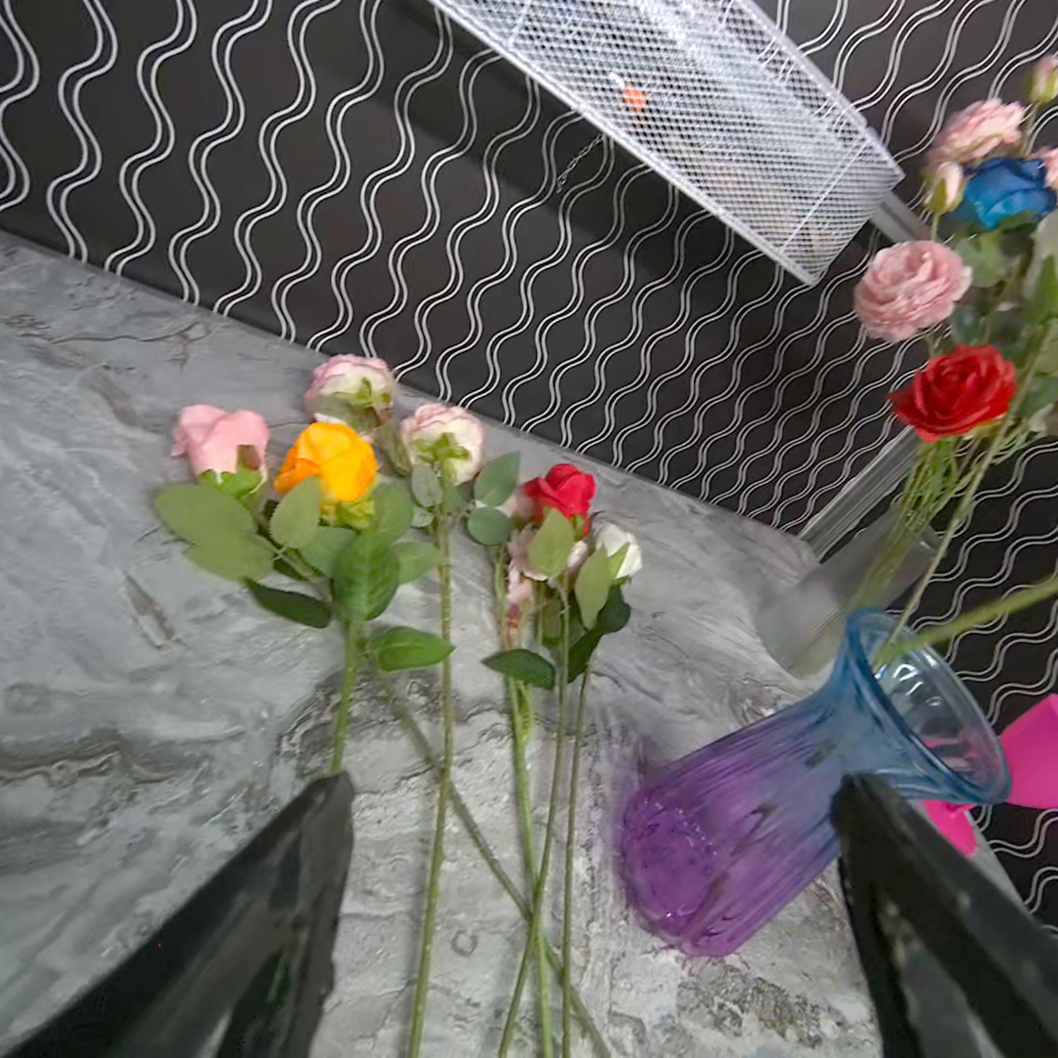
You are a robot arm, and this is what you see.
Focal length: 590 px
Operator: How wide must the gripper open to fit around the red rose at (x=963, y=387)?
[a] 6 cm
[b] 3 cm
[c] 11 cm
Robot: [a]
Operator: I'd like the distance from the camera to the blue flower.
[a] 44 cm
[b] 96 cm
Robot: [a]
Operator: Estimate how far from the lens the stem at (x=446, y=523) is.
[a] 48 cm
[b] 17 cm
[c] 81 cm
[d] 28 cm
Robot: [a]
